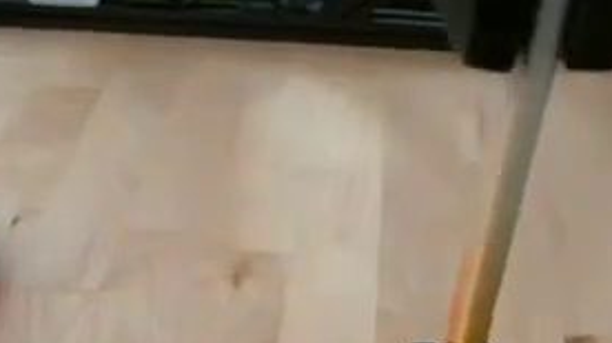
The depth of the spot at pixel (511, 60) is 7.1 centimetres.
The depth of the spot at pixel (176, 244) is 40.2 centimetres.
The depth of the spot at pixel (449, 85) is 51.1 centimetres.
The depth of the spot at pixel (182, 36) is 56.2 centimetres.
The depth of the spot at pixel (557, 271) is 37.9 centimetres.
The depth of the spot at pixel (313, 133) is 47.2 centimetres.
